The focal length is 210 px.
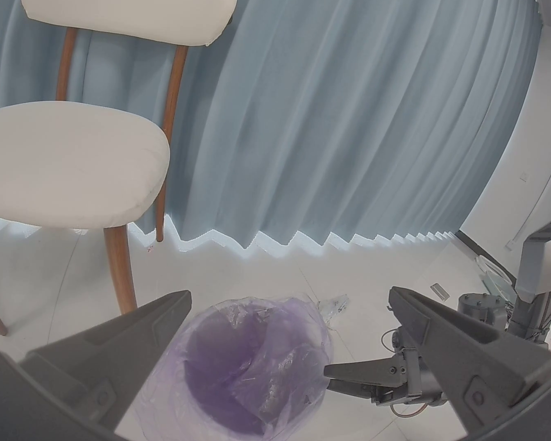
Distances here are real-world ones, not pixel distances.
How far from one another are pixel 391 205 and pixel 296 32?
96.2 cm

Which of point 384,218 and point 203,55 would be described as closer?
point 203,55

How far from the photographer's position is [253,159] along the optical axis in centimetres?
64.1

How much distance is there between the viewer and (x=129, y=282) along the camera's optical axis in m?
0.25

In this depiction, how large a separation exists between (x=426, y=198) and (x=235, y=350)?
1.38 m

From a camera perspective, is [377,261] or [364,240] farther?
[364,240]

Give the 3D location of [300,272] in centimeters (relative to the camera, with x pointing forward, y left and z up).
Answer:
(83.8, -9.9, -20.6)

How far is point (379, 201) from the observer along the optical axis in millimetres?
1009

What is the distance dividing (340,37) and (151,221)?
2.782ft

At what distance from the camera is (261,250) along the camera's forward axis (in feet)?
2.85

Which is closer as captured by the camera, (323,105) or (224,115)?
(224,115)

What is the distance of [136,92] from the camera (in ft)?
1.51

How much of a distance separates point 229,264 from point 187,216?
226 mm

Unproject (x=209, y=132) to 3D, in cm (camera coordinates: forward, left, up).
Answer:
(51.9, 17.7, 22.7)

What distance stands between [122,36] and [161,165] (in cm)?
45.0

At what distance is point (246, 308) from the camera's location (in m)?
0.36

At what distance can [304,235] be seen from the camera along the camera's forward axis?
101.3 centimetres

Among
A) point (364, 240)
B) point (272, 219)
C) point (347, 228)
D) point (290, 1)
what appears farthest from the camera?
point (364, 240)

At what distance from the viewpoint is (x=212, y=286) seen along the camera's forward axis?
2.143ft

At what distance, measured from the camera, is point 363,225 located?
1.09 metres

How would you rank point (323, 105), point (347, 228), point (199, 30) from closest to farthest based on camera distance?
1. point (199, 30)
2. point (323, 105)
3. point (347, 228)

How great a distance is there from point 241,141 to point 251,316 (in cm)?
50.2

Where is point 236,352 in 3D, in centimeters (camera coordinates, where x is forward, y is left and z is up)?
(34.1, 6.8, -22.9)
